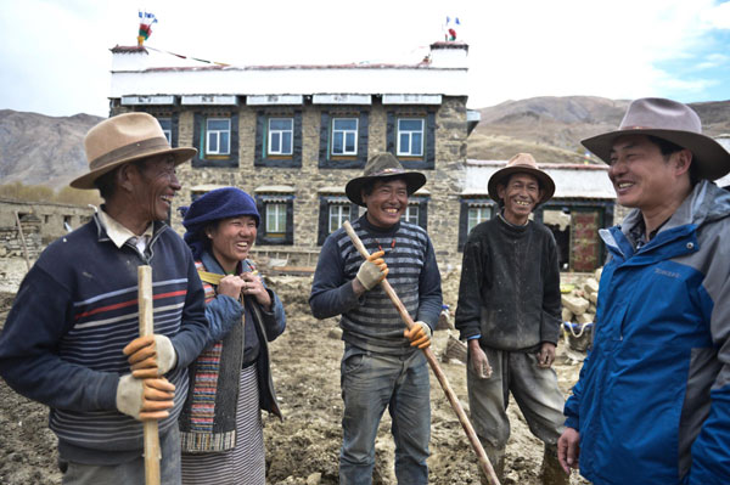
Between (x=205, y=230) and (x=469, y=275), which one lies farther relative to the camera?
(x=469, y=275)

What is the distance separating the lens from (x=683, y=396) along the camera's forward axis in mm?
1611

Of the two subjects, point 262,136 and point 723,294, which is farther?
point 262,136

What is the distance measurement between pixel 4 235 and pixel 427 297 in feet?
68.0

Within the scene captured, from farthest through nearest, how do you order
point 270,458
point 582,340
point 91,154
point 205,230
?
point 582,340
point 270,458
point 205,230
point 91,154

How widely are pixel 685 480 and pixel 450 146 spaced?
16.0m

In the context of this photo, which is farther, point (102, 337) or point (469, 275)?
point (469, 275)

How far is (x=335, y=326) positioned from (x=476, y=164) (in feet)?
32.6

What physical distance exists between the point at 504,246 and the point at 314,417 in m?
3.03

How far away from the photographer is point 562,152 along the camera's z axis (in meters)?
47.6

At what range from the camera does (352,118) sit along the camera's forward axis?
679 inches

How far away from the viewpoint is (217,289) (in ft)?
8.10

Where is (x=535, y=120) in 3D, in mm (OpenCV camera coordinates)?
(31977, -22760, 79688)

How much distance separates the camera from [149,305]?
174cm

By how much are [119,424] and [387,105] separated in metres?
16.4

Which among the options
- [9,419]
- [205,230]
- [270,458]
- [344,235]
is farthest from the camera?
[9,419]

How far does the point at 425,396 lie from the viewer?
9.96ft

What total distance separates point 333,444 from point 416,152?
14.1m

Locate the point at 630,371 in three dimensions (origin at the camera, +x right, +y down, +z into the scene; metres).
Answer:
(1.09, 0.53, 1.74)

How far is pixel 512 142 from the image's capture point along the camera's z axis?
53719 mm

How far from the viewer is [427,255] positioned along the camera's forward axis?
10.8 feet

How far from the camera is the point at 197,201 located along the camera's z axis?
263cm

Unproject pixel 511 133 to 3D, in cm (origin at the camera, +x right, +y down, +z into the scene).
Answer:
(2493, -1862, 7244)
